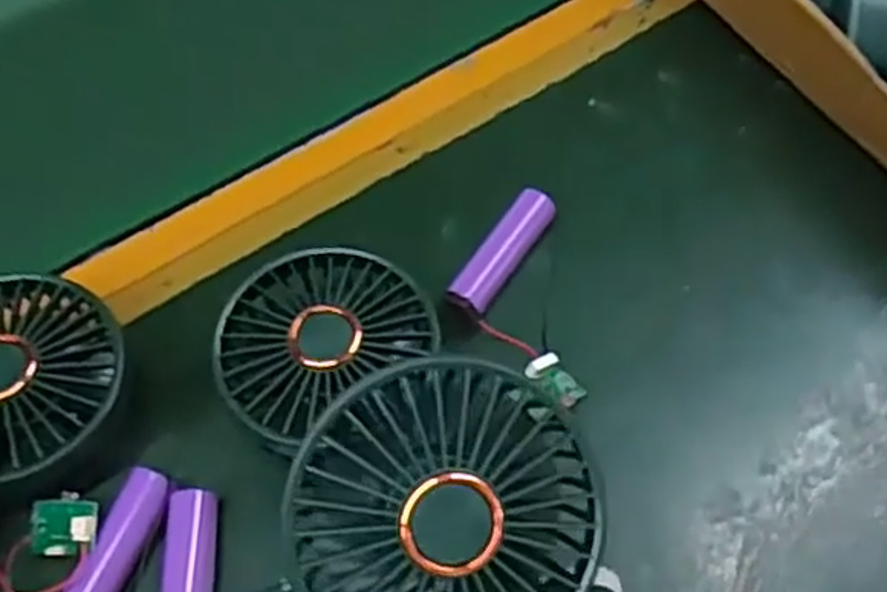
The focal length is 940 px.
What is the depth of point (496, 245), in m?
0.422
